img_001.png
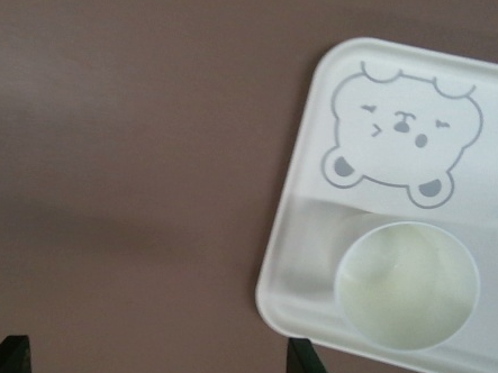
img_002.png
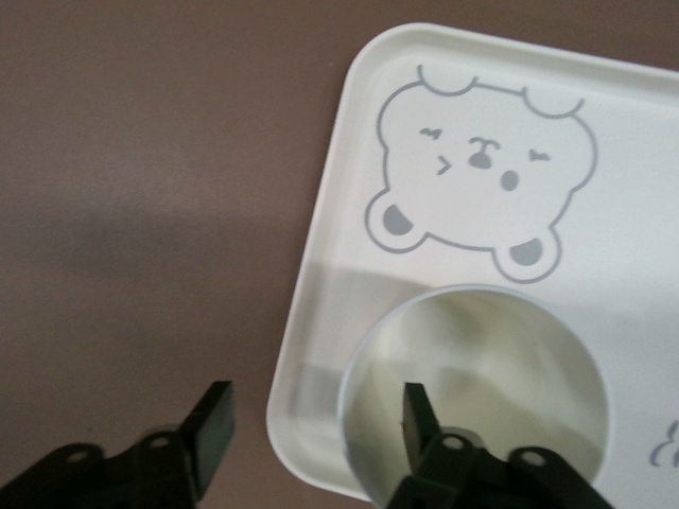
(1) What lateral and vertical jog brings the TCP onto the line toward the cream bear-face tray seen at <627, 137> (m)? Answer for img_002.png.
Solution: 0.142m to the right and 0.116m up should do it.
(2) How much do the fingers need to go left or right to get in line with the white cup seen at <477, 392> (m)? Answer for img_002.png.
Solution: Estimate: 0.073m to the right.
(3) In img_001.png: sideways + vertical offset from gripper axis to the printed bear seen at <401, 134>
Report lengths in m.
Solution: I'd say 0.163m to the right and 0.093m up.
